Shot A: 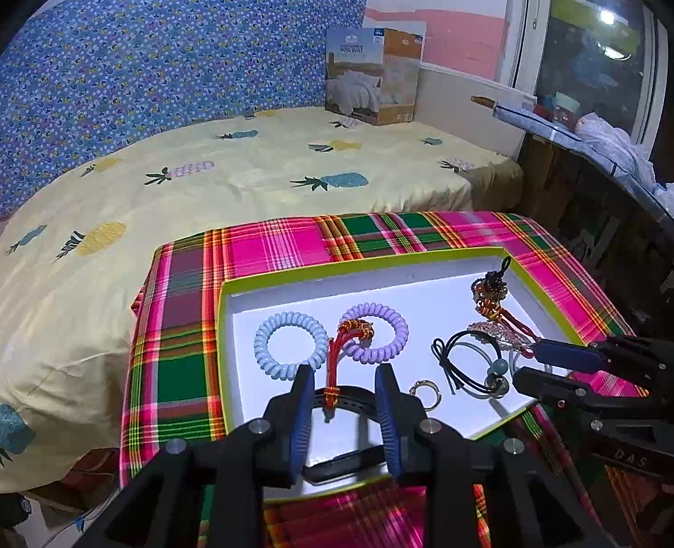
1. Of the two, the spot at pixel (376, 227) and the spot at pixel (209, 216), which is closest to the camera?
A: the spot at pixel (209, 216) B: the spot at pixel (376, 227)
B
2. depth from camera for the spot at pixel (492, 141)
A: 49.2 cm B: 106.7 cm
B
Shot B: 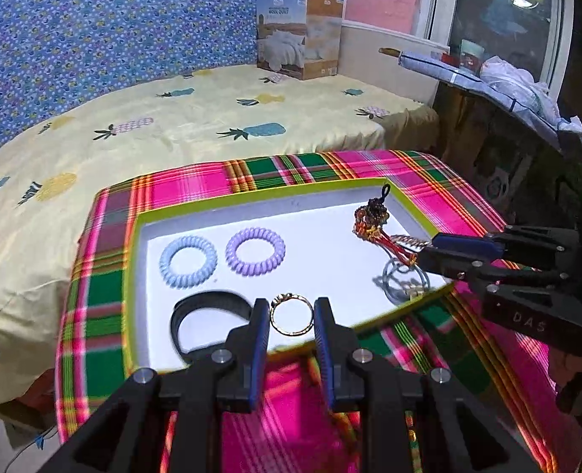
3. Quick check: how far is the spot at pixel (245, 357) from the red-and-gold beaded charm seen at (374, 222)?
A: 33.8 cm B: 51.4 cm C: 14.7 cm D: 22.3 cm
D
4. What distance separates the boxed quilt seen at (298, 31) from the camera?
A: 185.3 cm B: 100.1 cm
B
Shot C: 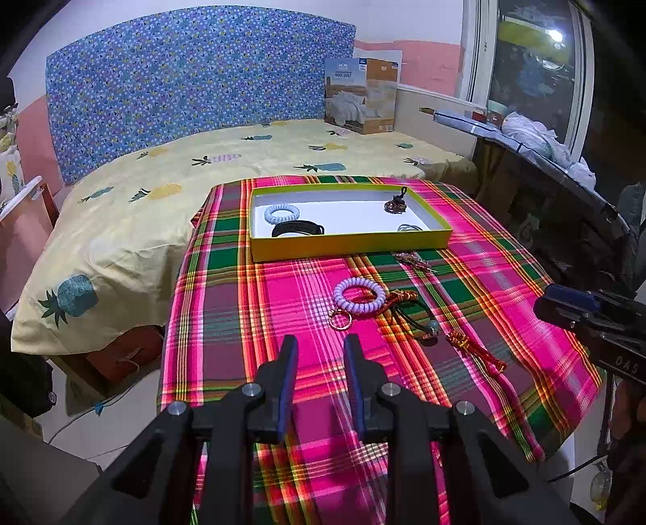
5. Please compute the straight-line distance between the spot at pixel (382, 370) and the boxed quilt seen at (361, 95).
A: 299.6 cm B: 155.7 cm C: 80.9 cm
B
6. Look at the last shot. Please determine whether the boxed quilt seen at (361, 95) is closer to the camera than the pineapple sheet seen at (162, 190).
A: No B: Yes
A
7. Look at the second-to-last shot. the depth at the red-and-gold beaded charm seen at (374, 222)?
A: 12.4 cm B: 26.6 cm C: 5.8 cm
B
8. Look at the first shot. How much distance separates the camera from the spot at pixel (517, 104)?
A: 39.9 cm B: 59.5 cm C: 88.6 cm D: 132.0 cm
C
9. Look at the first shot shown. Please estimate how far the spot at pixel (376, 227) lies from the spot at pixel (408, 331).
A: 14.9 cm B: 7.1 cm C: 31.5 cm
A
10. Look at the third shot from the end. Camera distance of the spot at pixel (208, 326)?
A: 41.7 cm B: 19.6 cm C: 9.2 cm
B
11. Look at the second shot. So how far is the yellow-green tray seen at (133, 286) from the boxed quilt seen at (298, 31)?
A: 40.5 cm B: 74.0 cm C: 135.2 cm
C
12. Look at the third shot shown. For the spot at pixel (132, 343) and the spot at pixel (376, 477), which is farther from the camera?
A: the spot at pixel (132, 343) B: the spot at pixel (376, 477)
A
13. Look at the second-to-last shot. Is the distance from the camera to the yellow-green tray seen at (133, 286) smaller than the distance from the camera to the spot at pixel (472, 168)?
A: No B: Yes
B
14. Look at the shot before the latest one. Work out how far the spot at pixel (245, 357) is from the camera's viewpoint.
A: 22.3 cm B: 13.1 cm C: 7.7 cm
C
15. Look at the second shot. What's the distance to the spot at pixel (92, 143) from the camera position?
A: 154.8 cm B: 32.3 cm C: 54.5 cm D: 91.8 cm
C
